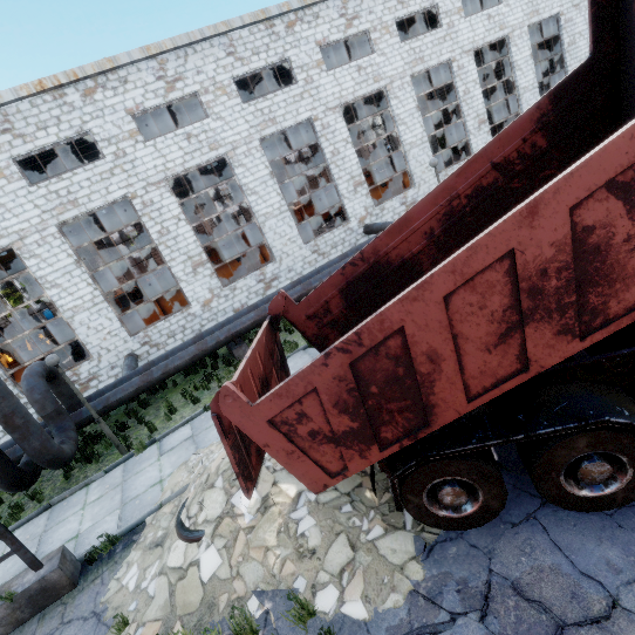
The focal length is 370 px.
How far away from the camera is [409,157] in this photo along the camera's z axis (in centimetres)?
2029

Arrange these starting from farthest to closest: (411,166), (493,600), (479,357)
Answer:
1. (411,166)
2. (493,600)
3. (479,357)

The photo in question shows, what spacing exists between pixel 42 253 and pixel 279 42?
1323 cm

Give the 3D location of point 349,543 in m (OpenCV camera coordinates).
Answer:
(0.45, 3.16, 5.22)

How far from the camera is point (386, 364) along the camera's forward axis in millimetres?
3853

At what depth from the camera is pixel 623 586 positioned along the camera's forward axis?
3.85 metres

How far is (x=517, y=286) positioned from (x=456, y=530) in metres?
3.44

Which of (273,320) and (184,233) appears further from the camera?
(184,233)

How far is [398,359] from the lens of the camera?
3.81 meters

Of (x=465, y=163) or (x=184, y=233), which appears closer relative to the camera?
(x=465, y=163)

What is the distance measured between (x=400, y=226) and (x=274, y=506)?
4.85m

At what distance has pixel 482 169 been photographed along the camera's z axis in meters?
5.70

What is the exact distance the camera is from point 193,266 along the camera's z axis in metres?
16.4

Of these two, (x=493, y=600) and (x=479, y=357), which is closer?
(x=479, y=357)

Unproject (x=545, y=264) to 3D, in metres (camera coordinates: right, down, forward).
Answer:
(1.92, -0.45, 3.23)

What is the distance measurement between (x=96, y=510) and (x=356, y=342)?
8.67m

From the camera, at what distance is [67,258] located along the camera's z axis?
1436cm

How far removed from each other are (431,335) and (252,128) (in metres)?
16.0

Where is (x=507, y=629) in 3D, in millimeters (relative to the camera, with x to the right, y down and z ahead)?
(1957, 3216, 3876)

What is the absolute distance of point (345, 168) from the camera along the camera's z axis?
61.7ft

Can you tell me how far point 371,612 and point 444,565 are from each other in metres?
1.05

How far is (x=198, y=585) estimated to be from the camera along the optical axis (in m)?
5.52

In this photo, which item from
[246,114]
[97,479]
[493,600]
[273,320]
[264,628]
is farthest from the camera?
[246,114]
